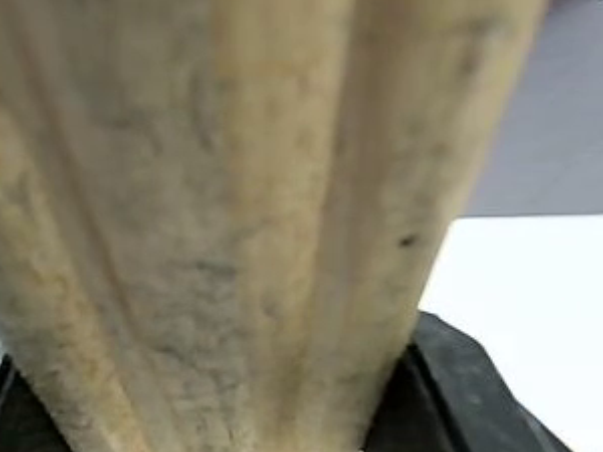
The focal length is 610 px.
**Range to the point at (356, 358) (centimetres)?**
6.6

**Estimate the camera's range to the point at (312, 173). Report lengths in centimetres.**
5.1

**Guess how far the point at (286, 358) is from the lens. Report lengths in centimetres.**
6.4

**The point at (300, 432) closer than 4 centimeters to the lens? Answer yes or no.**
No

**So how far is the point at (300, 432) from the point at (481, 258) (centimetres)?**
50.5

**Not the pixel distance, the real one: how far is the point at (286, 358) from the point at (336, 43) (centimetres)?**
3.3

**I'm wondering how far the point at (475, 368) is from the point at (312, 173). Report lengths in centimetres.**
3.4

